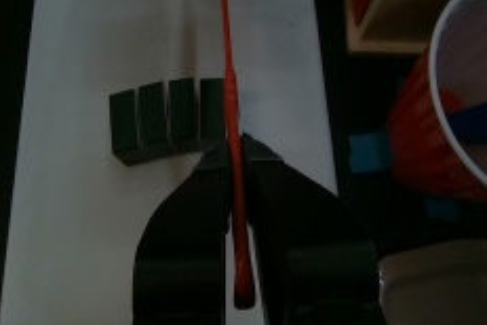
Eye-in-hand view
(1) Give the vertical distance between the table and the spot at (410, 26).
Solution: Its height is 29 mm.
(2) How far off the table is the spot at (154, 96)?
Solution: Its height is 40 mm.
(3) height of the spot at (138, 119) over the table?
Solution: Its height is 39 mm.
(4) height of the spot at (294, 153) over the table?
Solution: It's 0 mm up.
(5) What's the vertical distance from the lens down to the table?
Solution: It's 273 mm up.
